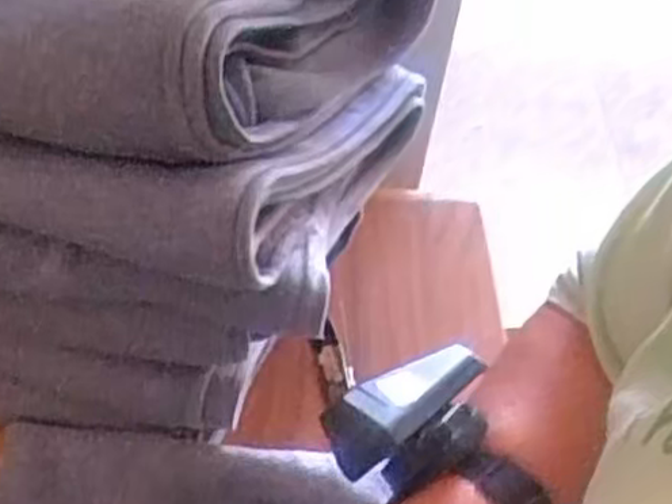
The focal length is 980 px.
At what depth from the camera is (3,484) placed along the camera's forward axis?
555mm

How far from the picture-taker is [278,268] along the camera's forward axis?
49.0cm

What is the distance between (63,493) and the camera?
1.786 ft

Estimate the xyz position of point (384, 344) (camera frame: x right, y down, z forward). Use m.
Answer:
(0.034, 0.066, 0.690)

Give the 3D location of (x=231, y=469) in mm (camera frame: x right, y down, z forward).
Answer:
(-60, 125, 553)

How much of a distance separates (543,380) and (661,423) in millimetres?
109

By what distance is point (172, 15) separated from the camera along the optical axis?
0.43m

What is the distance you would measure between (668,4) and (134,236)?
1.893 ft

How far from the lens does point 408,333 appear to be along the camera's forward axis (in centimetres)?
70.3

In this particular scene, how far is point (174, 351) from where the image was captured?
0.53 meters

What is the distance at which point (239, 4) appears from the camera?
1.463 ft

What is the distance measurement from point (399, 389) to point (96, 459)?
25.3 centimetres

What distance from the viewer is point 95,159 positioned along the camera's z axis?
458 millimetres

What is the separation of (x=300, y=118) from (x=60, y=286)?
5.89 inches

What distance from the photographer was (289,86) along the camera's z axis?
492 millimetres

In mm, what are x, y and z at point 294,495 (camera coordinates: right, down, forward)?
(-24, 140, 556)
